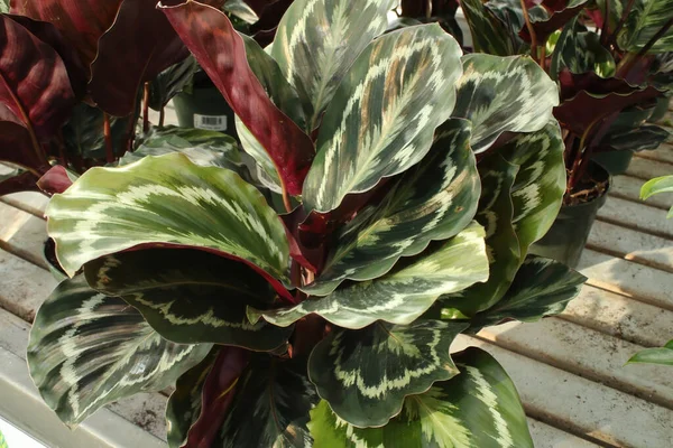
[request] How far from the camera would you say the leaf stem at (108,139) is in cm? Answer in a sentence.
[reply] The photo places the leaf stem at (108,139) at a depth of 117.4 cm.
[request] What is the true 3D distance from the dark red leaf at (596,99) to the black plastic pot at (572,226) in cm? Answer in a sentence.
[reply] The distance of the dark red leaf at (596,99) from the black plastic pot at (572,226) is about 21.5 cm.
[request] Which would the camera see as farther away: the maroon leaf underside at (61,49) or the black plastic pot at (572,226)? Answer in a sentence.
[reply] Measured from the camera, the farther of the maroon leaf underside at (61,49) and the black plastic pot at (572,226) is the black plastic pot.
